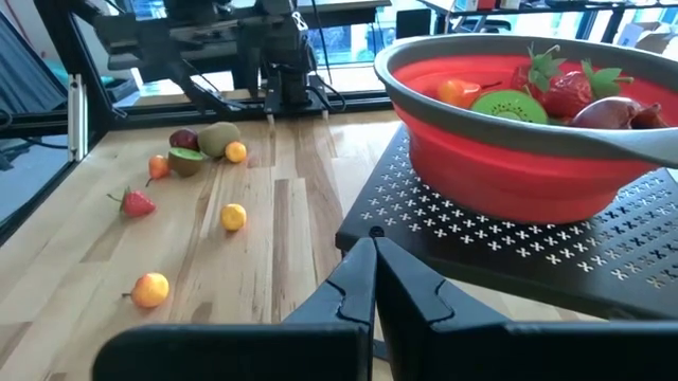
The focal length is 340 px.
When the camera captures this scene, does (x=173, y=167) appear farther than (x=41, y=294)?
Yes

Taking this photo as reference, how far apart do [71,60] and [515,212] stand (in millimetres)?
706

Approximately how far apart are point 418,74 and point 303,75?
427 mm

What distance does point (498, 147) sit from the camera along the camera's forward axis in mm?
162

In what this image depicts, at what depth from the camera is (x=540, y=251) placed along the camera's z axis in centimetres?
19.9

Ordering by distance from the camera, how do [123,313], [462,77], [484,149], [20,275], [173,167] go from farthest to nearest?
1. [173,167]
2. [20,275]
3. [123,313]
4. [462,77]
5. [484,149]

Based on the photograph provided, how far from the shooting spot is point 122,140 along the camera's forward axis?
61.7cm

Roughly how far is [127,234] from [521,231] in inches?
16.76

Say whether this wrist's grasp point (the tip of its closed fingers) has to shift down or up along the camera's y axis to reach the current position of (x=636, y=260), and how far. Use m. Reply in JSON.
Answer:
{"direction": "down", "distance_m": 0.021}

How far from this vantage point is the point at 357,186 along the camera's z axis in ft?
1.606

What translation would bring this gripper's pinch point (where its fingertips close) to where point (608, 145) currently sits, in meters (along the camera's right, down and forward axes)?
(0.092, -0.036, 0.024)

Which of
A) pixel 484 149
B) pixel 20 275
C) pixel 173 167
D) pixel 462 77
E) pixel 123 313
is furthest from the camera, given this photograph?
pixel 173 167

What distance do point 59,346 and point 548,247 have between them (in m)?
0.395

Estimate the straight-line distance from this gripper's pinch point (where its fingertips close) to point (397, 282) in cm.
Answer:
3.4

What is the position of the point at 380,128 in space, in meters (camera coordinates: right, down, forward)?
(0.066, -0.115, 0.642)

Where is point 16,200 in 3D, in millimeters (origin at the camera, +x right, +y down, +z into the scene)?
(-461, 14, 476)

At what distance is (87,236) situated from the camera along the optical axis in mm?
410

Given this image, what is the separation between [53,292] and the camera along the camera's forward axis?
1.129ft

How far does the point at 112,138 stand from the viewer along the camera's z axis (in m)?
0.625

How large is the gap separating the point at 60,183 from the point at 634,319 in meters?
0.662

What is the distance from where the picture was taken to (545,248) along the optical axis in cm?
20.1

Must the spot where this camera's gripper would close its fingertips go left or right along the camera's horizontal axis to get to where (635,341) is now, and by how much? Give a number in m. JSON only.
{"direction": "right", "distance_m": 0.019}

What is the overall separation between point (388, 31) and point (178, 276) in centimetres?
355.8

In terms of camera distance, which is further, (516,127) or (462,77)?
(462,77)

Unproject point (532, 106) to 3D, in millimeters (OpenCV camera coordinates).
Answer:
(120, -54, 219)

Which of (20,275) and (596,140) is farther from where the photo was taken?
(20,275)

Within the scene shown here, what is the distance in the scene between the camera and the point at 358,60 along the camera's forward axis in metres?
3.584
